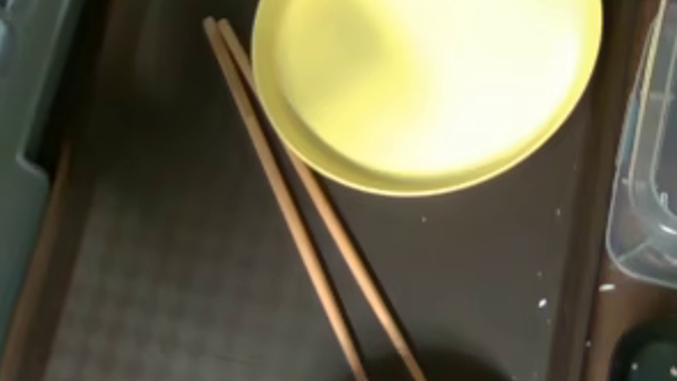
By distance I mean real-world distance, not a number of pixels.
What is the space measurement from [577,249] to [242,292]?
0.574 feet

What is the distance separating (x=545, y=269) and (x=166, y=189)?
0.708 ft

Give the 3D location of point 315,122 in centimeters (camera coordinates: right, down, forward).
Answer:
(-1.3, -3.8, 41.4)

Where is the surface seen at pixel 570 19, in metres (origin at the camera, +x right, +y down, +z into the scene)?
(0.120, -0.089, 0.386)

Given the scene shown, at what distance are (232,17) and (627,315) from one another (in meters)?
0.275

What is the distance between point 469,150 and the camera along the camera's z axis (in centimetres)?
38.7

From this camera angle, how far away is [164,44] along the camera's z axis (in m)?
0.458

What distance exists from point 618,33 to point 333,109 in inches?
6.03

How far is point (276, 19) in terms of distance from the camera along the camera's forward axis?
16.69 inches

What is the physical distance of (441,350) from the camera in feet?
1.209

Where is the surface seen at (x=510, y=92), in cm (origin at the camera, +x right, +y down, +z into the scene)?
(8.9, -5.1, 38.8)

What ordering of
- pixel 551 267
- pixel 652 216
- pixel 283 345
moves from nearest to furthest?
pixel 652 216
pixel 551 267
pixel 283 345

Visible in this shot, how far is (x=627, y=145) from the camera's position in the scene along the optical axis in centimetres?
35.9

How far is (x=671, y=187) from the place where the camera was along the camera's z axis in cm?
35.4

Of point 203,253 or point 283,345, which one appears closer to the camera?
point 283,345

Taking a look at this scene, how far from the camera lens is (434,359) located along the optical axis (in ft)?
1.209

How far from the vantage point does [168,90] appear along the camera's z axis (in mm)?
449

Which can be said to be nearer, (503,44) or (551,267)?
(551,267)

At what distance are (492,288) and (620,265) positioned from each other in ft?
0.199

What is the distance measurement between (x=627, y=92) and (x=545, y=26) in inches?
2.17

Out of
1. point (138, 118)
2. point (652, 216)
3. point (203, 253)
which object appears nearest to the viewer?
point (652, 216)

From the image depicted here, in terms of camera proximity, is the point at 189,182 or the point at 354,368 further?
the point at 189,182

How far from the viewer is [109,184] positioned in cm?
44.5
